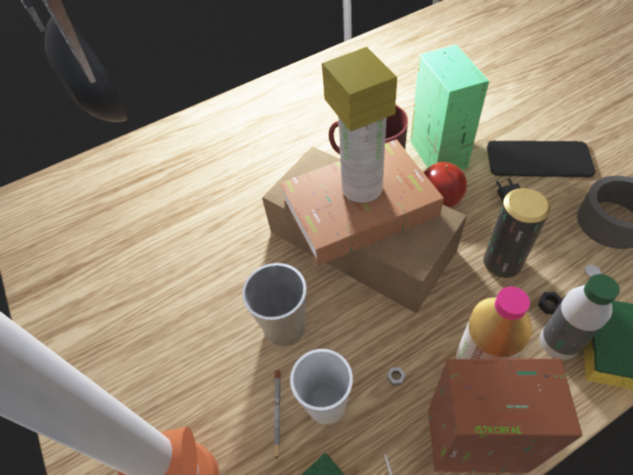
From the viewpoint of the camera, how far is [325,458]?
0.520 m

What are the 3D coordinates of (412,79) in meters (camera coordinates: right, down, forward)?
(0.187, -0.307, 0.943)

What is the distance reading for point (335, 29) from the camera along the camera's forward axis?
2.330 meters

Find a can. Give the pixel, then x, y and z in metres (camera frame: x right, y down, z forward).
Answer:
(516, 232), at (0.242, -0.006, 0.588)

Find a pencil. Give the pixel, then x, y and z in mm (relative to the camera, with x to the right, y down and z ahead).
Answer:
[277, 412], at (-47, 210, 584)

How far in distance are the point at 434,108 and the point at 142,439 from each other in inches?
22.43

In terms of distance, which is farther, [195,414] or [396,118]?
[396,118]

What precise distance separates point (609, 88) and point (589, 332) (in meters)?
0.563

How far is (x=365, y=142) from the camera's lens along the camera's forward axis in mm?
531

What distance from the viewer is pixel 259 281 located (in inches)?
23.76

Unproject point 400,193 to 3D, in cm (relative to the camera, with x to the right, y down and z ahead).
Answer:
(10.8, -5.6, 62.3)

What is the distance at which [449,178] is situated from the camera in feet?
2.308

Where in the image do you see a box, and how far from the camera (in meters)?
(501, 415), 0.414 meters

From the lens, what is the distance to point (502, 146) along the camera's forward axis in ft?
2.656

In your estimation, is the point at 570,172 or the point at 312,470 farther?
the point at 570,172

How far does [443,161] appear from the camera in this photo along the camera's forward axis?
2.497 feet

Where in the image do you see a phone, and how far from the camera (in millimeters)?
[540,158], 787 millimeters

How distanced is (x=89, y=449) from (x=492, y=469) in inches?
15.87

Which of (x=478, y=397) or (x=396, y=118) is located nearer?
(x=478, y=397)

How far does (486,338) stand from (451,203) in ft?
0.885

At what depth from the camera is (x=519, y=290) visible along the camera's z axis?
476 millimetres
